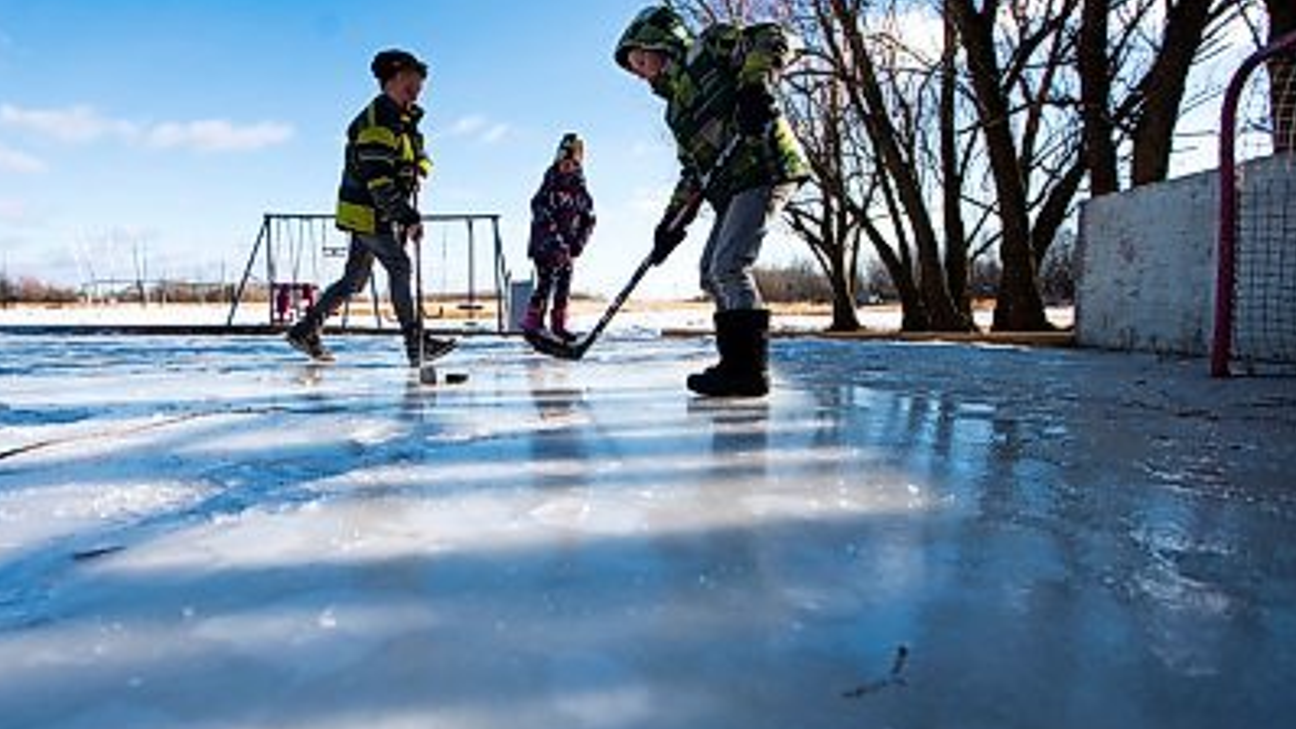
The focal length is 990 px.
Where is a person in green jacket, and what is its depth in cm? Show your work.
Location: (721, 170)
Opposite edges: (708, 27), (747, 395)
Span in the image = √((747 − 708)² + (395 − 27)²) = 370 px
Real span ≈ 102.0 cm
Distance = focal length × real span / span in the image = 990 × 102.0 / 370 = 272.9 cm
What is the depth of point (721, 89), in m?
2.697
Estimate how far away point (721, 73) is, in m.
2.692
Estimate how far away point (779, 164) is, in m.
2.676
